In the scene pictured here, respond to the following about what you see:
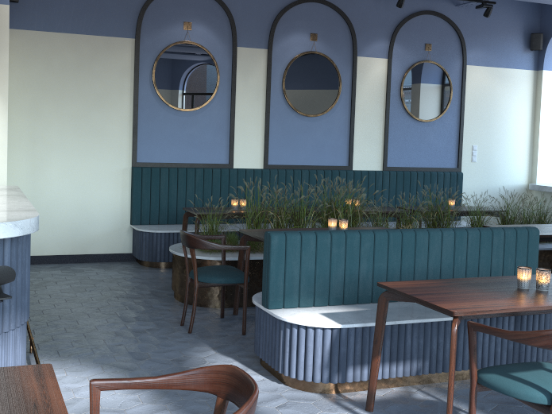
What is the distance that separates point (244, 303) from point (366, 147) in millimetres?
4635

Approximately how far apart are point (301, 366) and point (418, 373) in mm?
783

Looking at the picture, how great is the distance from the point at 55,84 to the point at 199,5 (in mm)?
2013

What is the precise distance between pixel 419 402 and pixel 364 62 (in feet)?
19.8

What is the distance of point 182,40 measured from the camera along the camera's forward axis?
847 cm

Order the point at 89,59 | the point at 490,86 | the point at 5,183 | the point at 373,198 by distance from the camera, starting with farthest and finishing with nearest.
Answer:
the point at 490,86 → the point at 373,198 → the point at 89,59 → the point at 5,183

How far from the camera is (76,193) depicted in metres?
8.16

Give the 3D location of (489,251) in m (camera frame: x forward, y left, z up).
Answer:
(5.25, -1.55, -0.32)

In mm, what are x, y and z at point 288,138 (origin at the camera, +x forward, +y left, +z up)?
(9182, -163, 892)

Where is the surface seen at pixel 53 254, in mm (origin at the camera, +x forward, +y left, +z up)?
(8131, 2601, -559)

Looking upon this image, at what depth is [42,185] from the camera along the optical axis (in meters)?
7.99

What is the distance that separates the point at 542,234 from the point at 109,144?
481 cm

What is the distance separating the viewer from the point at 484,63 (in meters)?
10.3

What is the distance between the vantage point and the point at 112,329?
18.3 feet

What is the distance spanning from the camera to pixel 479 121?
34.0ft

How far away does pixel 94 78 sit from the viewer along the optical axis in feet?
26.6

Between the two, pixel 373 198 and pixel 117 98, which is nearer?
pixel 117 98

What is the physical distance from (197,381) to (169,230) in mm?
5693

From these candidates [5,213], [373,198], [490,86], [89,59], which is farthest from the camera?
[490,86]

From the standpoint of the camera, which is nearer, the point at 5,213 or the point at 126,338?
the point at 5,213

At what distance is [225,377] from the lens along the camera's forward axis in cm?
241

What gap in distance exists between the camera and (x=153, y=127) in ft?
27.7

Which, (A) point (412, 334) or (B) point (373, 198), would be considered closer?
(A) point (412, 334)
